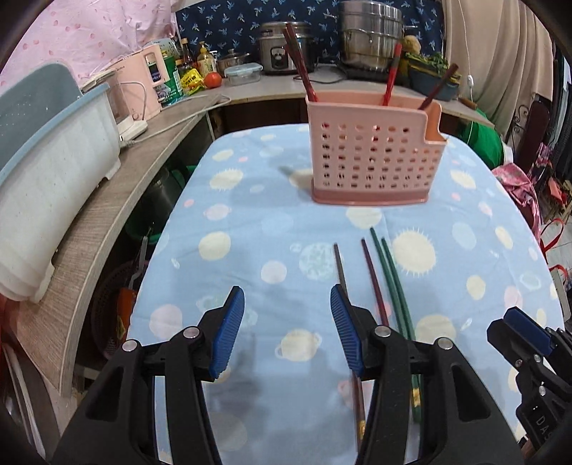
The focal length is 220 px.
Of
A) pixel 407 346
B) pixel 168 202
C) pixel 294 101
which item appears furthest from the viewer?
pixel 294 101

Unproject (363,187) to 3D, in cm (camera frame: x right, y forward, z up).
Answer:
(10.2, 27.8, 6.0)

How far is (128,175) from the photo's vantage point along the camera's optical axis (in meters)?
0.313

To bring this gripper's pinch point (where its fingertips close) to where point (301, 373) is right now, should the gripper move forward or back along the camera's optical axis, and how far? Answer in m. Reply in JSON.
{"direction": "forward", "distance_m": 0.045}

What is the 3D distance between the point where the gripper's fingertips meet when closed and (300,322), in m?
0.097

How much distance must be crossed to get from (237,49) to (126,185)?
3.589 ft

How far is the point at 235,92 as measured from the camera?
0.653 m

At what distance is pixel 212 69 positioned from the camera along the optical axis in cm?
79.7

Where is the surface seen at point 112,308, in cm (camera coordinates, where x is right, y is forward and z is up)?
(-47.1, 42.8, -20.5)

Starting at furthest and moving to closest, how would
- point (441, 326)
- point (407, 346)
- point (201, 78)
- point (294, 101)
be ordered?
point (201, 78) → point (294, 101) → point (441, 326) → point (407, 346)

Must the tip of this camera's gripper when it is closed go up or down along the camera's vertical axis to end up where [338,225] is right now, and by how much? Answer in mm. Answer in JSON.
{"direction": "up", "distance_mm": 43}

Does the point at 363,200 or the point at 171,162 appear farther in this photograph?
the point at 171,162

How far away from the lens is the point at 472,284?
0.198 metres

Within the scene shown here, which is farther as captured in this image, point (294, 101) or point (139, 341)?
point (294, 101)

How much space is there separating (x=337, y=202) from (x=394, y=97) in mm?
172

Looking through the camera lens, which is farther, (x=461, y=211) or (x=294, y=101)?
(x=294, y=101)

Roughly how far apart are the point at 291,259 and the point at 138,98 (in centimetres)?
65.6

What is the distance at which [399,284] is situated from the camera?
0.710 feet

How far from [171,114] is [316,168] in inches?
19.96

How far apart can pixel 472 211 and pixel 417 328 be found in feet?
0.759

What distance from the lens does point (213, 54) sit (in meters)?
0.832

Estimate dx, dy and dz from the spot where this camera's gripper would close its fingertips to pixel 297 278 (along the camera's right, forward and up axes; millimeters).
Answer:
(12, 110, -16)

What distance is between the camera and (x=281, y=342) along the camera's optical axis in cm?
19.6

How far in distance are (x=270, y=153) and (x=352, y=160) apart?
20.6 centimetres

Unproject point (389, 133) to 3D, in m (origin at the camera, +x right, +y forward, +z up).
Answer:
(0.116, 0.210, 0.111)

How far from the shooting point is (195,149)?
66.6 cm

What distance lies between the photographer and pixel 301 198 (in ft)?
1.049
